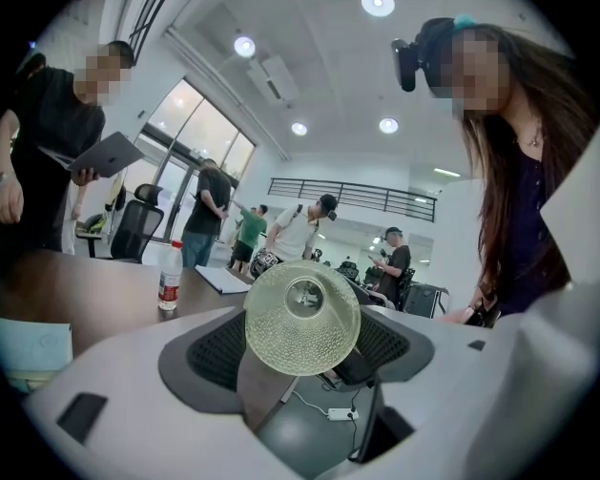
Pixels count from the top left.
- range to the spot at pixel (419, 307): 1.95 m
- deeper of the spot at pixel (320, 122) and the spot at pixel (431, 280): the spot at pixel (320, 122)
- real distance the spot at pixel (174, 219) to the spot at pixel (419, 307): 5.76 m
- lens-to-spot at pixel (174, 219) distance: 3.07 m
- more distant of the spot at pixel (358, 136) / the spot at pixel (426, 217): the spot at pixel (358, 136)
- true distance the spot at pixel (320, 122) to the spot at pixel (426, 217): 4.53 m
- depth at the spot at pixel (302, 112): 3.75 m
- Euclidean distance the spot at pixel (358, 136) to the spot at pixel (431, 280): 5.03 m
